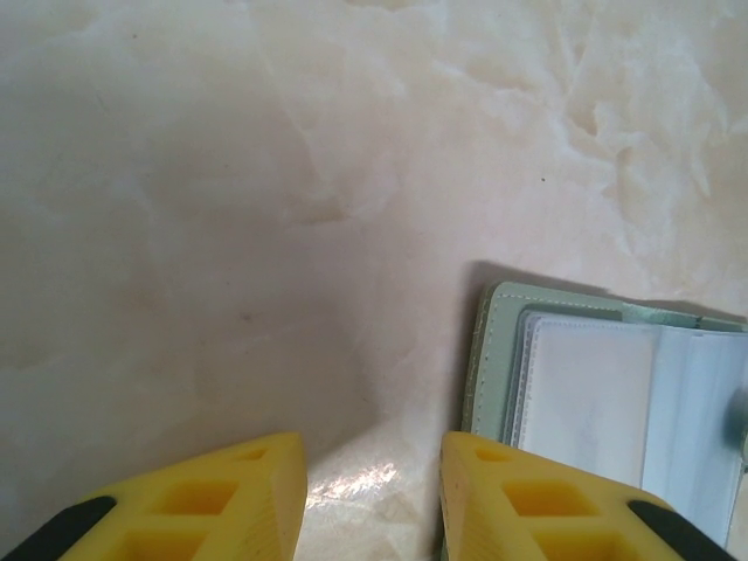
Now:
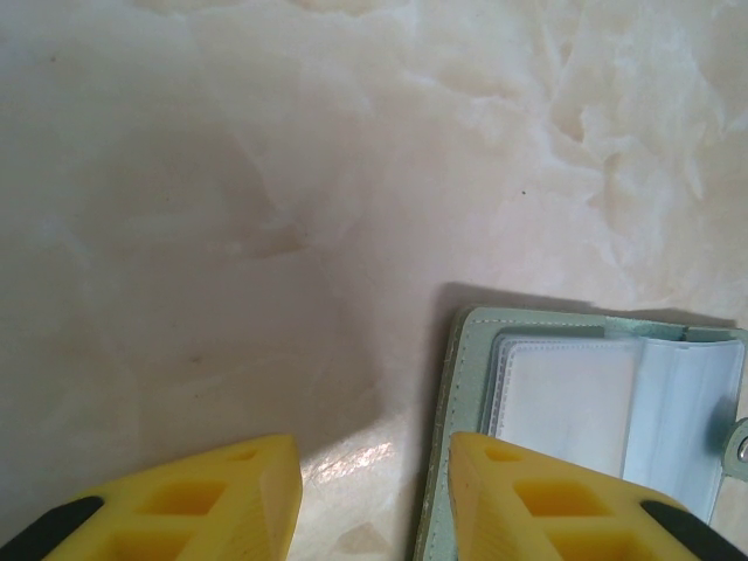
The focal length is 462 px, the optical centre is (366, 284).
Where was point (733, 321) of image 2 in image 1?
[744, 318]
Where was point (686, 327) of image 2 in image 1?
[700, 318]
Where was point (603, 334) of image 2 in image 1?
[621, 318]
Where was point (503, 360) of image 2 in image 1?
[529, 334]
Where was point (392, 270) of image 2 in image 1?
[424, 245]
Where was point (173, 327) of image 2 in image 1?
[228, 285]
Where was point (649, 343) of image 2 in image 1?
[665, 328]
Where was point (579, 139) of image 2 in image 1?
[593, 133]
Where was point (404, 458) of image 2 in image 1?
[436, 429]
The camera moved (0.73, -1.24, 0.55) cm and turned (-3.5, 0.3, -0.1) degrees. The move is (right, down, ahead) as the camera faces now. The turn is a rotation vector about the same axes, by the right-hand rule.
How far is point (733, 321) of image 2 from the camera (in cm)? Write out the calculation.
In image 1: (744, 318)
Lens distortion: small
Corrected for the turn = (744, 318) rotated by (3.5, -0.3, 0.1) degrees = (739, 290)
Shift in y = 290 - 321 = -31 px
Pixels from centre = 290 - 284 = 6 px
Depth = (focal length · move down - pixels from centre · move ahead) / shift = (462 · (-1.24) - 6 · 0.55) / (-31) = (-572.88 - 3.3) / (-31) = -576.18 / (-31) = 18.6 cm
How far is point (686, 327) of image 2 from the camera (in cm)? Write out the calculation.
In image 1: (700, 318)
Lens distortion: small
Corrected for the turn = (700, 318) rotated by (3.5, -0.3, 0.1) degrees = (695, 290)
Shift in y = 290 - 327 = -37 px
Pixels from centre = 290 - 284 = 6 px
Depth = (focal length · move down - pixels from centre · move ahead) / shift = (462 · (-1.24) - 6 · 0.55) / (-37) = (-572.88 - 3.3) / (-37) = -576.18 / (-37) = 15.6 cm
